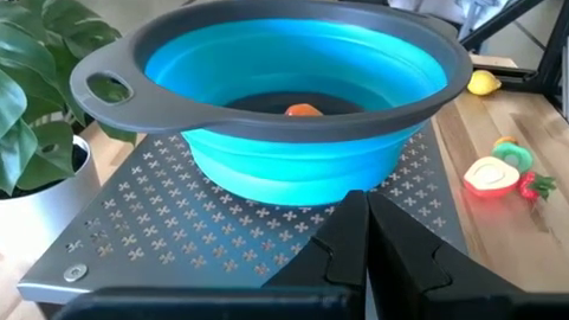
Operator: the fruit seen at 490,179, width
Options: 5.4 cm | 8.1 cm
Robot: 5.4 cm
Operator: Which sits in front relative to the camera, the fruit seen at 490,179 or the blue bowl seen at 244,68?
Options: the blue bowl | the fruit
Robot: the blue bowl
